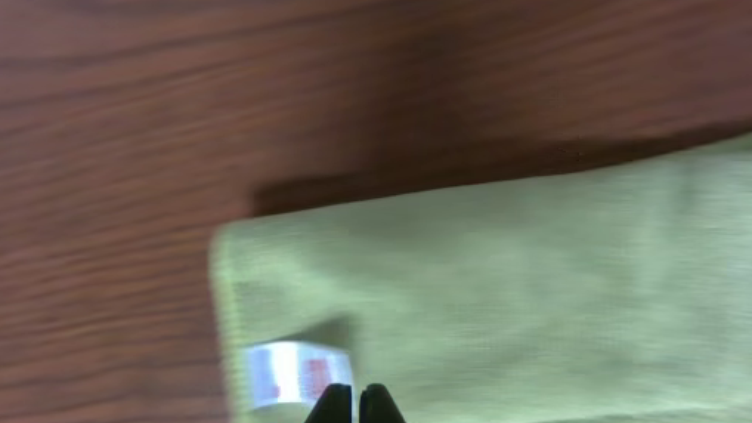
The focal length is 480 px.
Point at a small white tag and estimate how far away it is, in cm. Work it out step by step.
Pixel: (294, 369)
Edges: (248, 375), (350, 370)
Size in pixels = √((350 − 248)² + (375 − 370)²) = 102 px
Physical size ≈ 3.5 cm
Depth = focal length × physical size / size in pixels = 480 × 3.5 / 102 = 16.5 cm
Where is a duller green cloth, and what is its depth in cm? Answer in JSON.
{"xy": [576, 312], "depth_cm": 15.0}
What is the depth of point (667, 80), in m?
0.167
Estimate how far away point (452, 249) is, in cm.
15.5
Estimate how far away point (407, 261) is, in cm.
15.7
